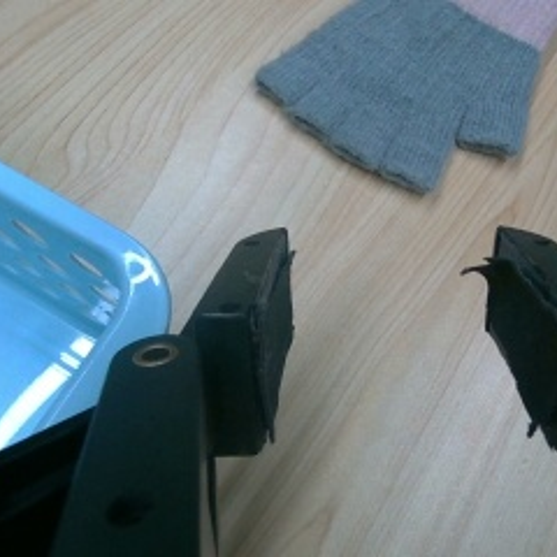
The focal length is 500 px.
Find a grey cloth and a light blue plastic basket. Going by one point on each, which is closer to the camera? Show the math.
Grey cloth: at (402, 82), depth ≈ 23.1 cm
Light blue plastic basket: at (17, 288), depth ≈ 16.7 cm
Comparison: 16.7 < 23.1
Answer: light blue plastic basket
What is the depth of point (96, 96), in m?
0.21
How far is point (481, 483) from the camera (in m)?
0.17
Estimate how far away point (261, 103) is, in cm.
21.9
